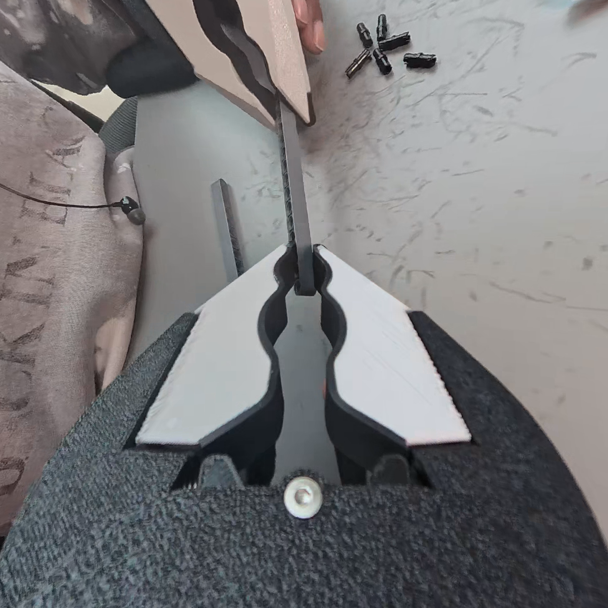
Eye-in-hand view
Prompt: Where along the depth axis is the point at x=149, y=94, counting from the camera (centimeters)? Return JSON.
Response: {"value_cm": 30.6}

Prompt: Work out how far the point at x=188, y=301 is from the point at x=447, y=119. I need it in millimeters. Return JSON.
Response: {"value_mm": 178}

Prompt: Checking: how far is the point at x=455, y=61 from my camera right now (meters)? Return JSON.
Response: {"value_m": 0.152}

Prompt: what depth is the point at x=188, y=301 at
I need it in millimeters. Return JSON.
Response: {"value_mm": 219}

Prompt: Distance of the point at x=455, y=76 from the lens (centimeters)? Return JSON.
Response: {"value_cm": 15.1}

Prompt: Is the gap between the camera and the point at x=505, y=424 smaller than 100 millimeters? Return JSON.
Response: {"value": true}

